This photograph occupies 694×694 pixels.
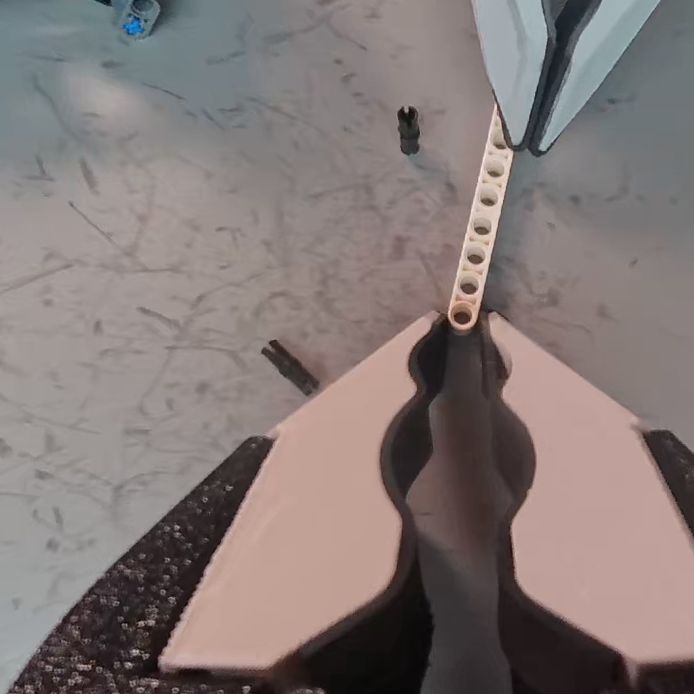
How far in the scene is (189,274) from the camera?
0.166 m

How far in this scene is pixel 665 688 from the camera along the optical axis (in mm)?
53

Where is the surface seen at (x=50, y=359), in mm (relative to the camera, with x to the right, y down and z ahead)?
(-68, 4, 167)

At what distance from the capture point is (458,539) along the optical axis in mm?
143

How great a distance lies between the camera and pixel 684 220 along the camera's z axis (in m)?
0.149

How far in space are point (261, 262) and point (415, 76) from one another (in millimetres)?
67

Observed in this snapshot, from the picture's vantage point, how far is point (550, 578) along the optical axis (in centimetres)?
6.7

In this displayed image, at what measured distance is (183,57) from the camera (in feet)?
0.581

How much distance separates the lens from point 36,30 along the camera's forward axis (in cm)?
18.4

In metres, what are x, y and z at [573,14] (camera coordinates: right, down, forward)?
(0.053, -0.074, 0.128)

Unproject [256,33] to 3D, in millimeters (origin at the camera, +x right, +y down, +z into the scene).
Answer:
(-20, -85, 176)

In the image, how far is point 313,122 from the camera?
0.554 ft

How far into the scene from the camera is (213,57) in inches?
6.93
